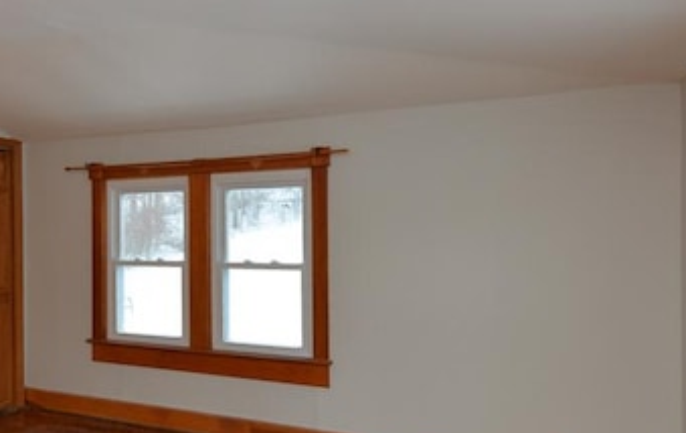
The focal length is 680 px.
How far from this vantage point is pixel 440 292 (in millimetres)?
3930

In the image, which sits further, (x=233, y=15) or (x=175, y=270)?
(x=175, y=270)

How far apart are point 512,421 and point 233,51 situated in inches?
95.4

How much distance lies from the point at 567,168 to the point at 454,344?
1.09m

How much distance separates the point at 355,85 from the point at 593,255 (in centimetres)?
149

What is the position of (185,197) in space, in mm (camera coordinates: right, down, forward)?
(-1083, -132, 4559)

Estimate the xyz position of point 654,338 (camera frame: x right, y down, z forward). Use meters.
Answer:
(1.48, 0.61, 3.57)

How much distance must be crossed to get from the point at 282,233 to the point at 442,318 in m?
1.12

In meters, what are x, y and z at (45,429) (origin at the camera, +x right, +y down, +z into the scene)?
(-2.07, 1.49, 4.38)

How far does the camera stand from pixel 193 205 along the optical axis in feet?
14.7

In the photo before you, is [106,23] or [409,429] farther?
[409,429]

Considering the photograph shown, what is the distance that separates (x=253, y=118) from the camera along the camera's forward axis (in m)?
4.28

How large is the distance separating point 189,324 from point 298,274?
870 millimetres

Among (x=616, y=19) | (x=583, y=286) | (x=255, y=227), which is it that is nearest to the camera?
(x=616, y=19)

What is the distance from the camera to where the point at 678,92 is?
3.57 meters

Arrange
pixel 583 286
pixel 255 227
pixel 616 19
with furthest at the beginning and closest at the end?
1. pixel 255 227
2. pixel 583 286
3. pixel 616 19

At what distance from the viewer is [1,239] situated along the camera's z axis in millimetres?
4809

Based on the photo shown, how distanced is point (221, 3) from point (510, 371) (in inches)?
94.9

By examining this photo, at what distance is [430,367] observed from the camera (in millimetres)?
3933

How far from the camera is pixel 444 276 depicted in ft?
12.9

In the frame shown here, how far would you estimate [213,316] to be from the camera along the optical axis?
4.42 m

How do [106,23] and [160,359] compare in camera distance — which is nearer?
[106,23]

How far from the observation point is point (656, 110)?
3.60 meters
